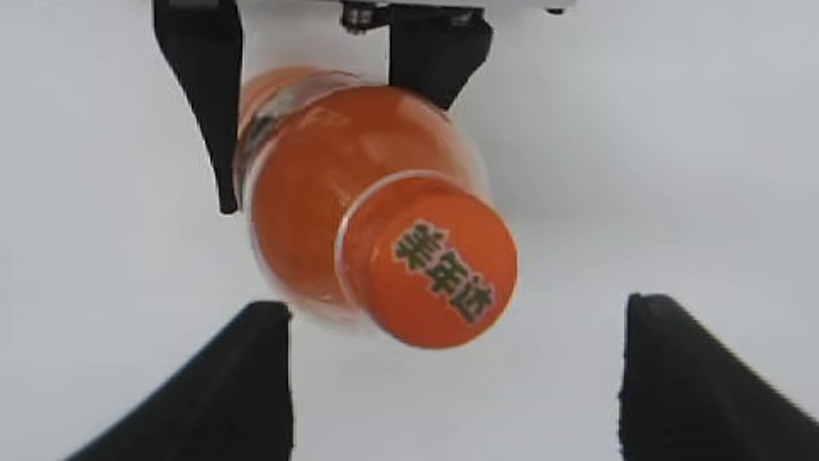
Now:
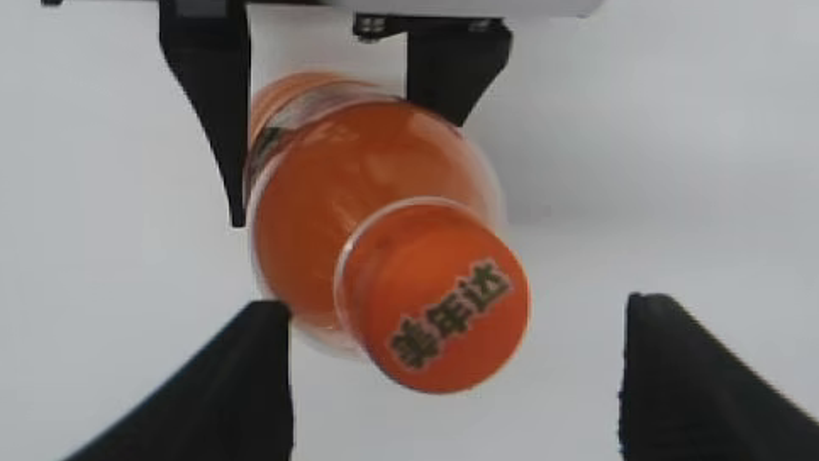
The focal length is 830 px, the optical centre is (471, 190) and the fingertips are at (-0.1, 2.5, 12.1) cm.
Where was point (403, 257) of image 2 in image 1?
[398, 223]
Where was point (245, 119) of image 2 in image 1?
[235, 107]
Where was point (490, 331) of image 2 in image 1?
[481, 289]
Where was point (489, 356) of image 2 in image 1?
[480, 313]
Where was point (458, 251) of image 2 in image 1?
[449, 217]
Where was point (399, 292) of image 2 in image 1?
[395, 254]
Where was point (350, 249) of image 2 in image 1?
[346, 223]
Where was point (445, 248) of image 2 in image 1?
[436, 214]
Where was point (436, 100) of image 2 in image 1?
[422, 87]
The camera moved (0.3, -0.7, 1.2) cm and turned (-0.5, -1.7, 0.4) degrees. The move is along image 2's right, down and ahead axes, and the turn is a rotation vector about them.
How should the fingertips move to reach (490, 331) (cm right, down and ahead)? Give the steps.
In image 1: (481, 289)
Lens distortion: small
Corrected for the turn = (481, 289) rotated by (0.5, 1.7, -0.4) degrees = (506, 282)
Parallax in y = 282 − 331 = -49 px
Pixels from centre = 282 − 190 = 92 px
Depth = (focal length × move down − pixels from centre × move ahead) ÷ parallax = (830 × (-0.7) − 92 × 1.2) ÷ (-49) = (-581 − 110.4) ÷ (-49) = -691.4 ÷ (-49) = 14.1 cm
Right of the camera = (x − centre x) × depth ÷ focal length = (490 − 471) × 14.1 ÷ 830 = 0.3 cm
Down from the camera = (y − centre y) × depth ÷ focal length = (331 − 190) × 14.1 ÷ 830 = 2.4 cm
From the fingertips = (right, down, depth) − fingertips = (0.3, 2.4, 14.1) − (-0.1, 2.5, 12.1) = (0.4, -0.1, 2.0) cm
Would the fingertips close on that exact spot? no
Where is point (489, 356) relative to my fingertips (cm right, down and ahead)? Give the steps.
In image 1: (480, 313)
Lens distortion: small
Corrected for the turn = (480, 313) rotated by (0.5, 1.7, -0.4) degrees = (505, 306)
Parallax in y = 306 − 356 = -50 px
Pixels from centre = 306 − 190 = 116 px
Depth = (focal length × move down − pixels from centre × move ahead) ÷ parallax = (830 × (-0.7) − 116 × 1.2) ÷ (-50) = (-581 − 139.2) ÷ (-50) = -720.2 ÷ (-50) = 14.4 cm
Right of the camera = (x − centre x) × depth ÷ focal length = (489 − 471) × 14.4 ÷ 830 = 0.3 cm
Down from the camera = (y − centre y) × depth ÷ focal length = (356 − 190) × 14.4 ÷ 830 = 2.9 cm
From the fingertips = (right, down, depth) − fingertips = (0.3, 2.9, 14.4) − (-0.1, 2.5, 12.1) = (0.4, 0.4, 2.3) cm
Would the fingertips close on that exact spot? no
